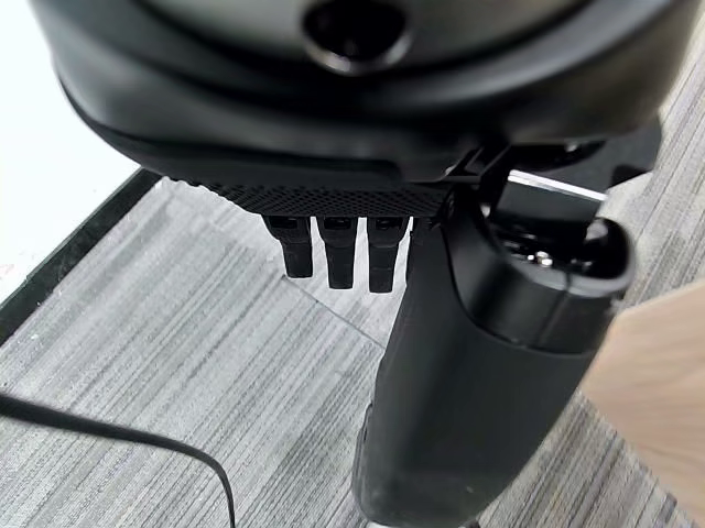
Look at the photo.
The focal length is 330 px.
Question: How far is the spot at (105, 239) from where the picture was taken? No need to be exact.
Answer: approx. 24 in

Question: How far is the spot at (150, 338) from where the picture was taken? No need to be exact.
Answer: approx. 22 in

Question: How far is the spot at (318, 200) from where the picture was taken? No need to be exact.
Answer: approx. 3 in

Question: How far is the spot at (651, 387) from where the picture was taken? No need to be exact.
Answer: approx. 14 in

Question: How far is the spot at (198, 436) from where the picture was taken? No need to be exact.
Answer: approx. 20 in

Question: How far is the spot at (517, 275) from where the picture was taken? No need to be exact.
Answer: approx. 2 in

